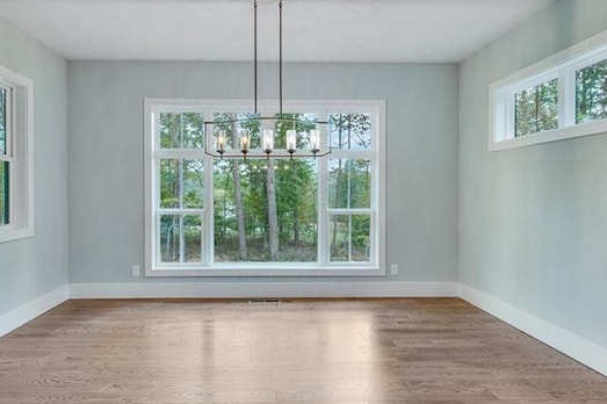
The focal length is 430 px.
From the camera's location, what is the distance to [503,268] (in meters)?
4.46

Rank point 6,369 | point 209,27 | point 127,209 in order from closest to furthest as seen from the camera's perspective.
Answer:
point 6,369, point 209,27, point 127,209

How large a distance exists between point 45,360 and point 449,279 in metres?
4.30

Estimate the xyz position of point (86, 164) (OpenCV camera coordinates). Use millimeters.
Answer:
(-2556, -444, 4923)

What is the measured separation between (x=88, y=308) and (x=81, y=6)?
305cm

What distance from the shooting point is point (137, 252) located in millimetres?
5014

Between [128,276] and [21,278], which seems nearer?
[21,278]

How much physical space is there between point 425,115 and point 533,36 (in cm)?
152

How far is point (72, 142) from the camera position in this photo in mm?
4900

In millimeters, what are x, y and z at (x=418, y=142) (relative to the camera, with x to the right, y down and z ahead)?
(1375, -721, 5269)

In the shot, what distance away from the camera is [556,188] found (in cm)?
365

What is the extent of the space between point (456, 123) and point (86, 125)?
4.42 meters

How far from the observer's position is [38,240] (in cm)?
428

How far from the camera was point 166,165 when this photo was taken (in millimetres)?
5165

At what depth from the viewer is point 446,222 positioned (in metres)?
5.33

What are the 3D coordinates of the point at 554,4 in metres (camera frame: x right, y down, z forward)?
(2.04, -1.62, 3.62)

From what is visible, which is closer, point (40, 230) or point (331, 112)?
point (40, 230)

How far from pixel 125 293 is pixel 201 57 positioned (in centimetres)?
289

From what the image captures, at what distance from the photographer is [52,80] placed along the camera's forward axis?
4557mm

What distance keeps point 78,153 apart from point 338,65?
3248 mm

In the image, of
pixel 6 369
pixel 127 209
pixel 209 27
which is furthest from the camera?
pixel 127 209

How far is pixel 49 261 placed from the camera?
451 cm

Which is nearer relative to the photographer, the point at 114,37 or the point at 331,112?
the point at 114,37
